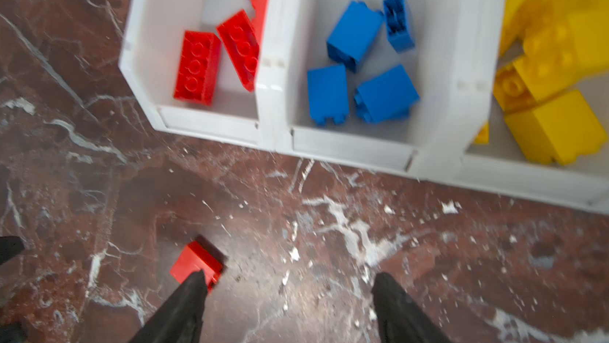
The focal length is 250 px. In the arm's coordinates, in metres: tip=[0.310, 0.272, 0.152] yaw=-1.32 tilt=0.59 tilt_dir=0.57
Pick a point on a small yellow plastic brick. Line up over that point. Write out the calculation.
Small yellow plastic brick: pixel (557, 131)
Spot straight below the gripper: (314, 212)
Gap right in the picture ≈ 0.173 m
Gap up in the picture ≈ 0.064 m
Picture right, in the arm's axes = (cos(yaw), sin(yaw)) = (cos(-1.32), sin(-1.32)) = (0.248, -0.969)
Picture up, in the arm's axes = (-sin(yaw), cos(yaw)) = (0.969, 0.248)
Move = gap right * picture right + gap up * picture up = 0.173 * (0.248, -0.969) + 0.064 * (0.969, 0.248) = (0.105, -0.152) m
Goal = tip + move = (0.310, 0.272) + (0.105, -0.152) = (0.415, 0.120) m
Length of the move = sqrt(0.105^2 + (-0.152)^2) = 0.185 m
Lined up already (within 0.02 m)? 0.185 >= 0.02, so no
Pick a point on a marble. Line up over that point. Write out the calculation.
Marble: pixel (525, 276)
Spot straight below the gripper: (314, 212)
Gap right in the picture ≈ 0.171 m
Gap up in the picture ≈ -0.043 m
Picture right, in the arm's axes = (cos(yaw), sin(yaw)) = (cos(-1.32), sin(-1.32)) = (0.248, -0.969)
Picture up, in the arm's axes = (-sin(yaw), cos(yaw)) = (0.969, 0.248)
Move = gap right * picture right + gap up * picture up = 0.171 * (0.248, -0.969) + (-0.043) * (0.969, 0.248) = (0.001, -0.176) m
Goal = tip + move = (0.310, 0.272) + (0.001, -0.176) = (0.311, 0.096) m
Length of the move = sqrt(0.001^2 + (-0.176)^2) = 0.176 m
Lined up already (within 0.02 m)? 0.176 >= 0.02, so no
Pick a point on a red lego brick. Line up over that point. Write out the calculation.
Red lego brick: pixel (198, 65)
Spot straight below the gripper: (314, 212)
Gap right in the picture ≈ -0.112 m
Gap up in the picture ≈ 0.133 m
Picture right, in the arm's axes = (cos(yaw), sin(yaw)) = (cos(-1.32), sin(-1.32)) = (0.248, -0.969)
Picture up, in the arm's axes = (-sin(yaw), cos(yaw)) = (0.969, 0.248)
Move = gap right * picture right + gap up * picture up = -0.112 * (0.248, -0.969) + 0.133 * (0.969, 0.248) = (0.101, 0.142) m
Goal = tip + move = (0.310, 0.272) + (0.101, 0.142) = (0.411, 0.414) m
Length of the move = sqrt(0.101^2 + 0.142^2) = 0.174 m
Lined up already (within 0.02 m)? 0.174 >= 0.02, so no
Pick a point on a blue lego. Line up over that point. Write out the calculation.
Blue lego: pixel (354, 33)
Spot straight below the gripper: (314, 212)
Gap right in the picture ≈ 0.037 m
Gap up in the picture ≈ 0.141 m
Picture right, in the arm's axes = (cos(yaw), sin(yaw)) = (cos(-1.32), sin(-1.32)) = (0.248, -0.969)
Picture up, in the arm's axes = (-sin(yaw), cos(yaw)) = (0.969, 0.248)
Move = gap right * picture right + gap up * picture up = 0.037 * (0.248, -0.969) + 0.141 * (0.969, 0.248) = (0.146, -0.001) m
Goal = tip + move = (0.310, 0.272) + (0.146, -0.001) = (0.456, 0.271) m
Length of the move = sqrt(0.146^2 + (-0.001)^2) = 0.146 m
Lined up already (within 0.02 m)? 0.146 >= 0.02, so no
